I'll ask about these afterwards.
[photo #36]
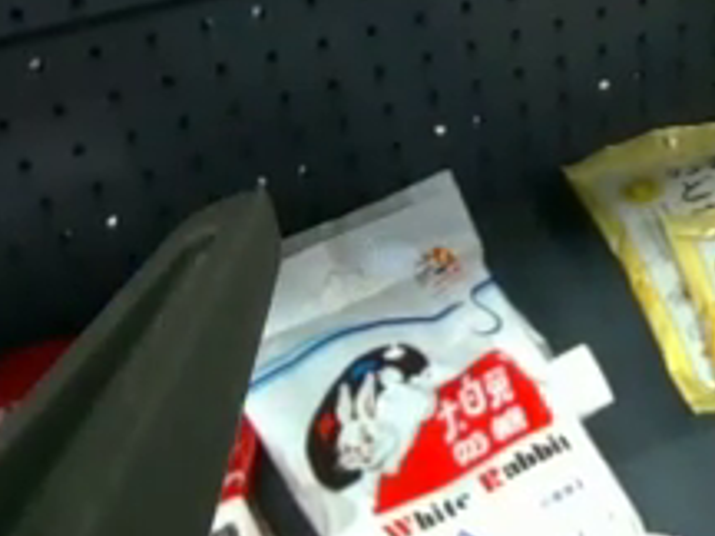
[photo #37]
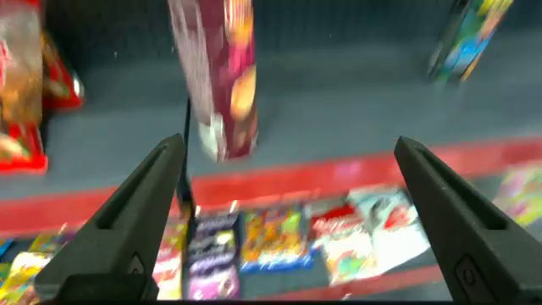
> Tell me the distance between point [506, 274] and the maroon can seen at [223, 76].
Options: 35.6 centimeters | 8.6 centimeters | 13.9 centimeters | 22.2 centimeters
22.2 centimeters
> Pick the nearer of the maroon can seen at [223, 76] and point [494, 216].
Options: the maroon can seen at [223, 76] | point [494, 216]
point [494, 216]
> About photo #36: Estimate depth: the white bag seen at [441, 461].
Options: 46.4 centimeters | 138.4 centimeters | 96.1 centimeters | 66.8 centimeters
46.4 centimeters
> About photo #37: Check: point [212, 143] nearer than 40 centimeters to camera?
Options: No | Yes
Yes
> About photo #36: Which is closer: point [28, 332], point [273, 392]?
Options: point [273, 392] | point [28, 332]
point [273, 392]
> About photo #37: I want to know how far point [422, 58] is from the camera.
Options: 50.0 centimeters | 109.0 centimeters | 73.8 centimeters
50.0 centimeters
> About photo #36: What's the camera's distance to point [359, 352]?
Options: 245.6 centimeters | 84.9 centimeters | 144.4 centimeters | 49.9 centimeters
49.9 centimeters
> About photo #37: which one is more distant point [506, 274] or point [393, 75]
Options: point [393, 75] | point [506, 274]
point [393, 75]
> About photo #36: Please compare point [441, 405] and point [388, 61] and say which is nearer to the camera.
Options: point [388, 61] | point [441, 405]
point [441, 405]
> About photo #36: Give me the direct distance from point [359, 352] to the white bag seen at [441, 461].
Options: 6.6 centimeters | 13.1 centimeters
6.6 centimeters
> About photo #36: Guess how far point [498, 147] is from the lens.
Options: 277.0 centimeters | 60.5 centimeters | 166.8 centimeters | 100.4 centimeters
60.5 centimeters
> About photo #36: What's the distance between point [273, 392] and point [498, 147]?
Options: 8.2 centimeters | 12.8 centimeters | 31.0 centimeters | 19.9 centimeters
19.9 centimeters
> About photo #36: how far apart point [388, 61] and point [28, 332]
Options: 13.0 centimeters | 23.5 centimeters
23.5 centimeters
